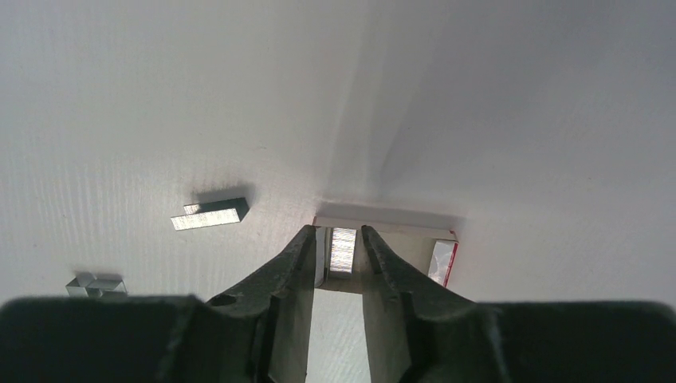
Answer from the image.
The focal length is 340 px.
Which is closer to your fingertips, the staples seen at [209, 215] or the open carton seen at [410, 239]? open carton
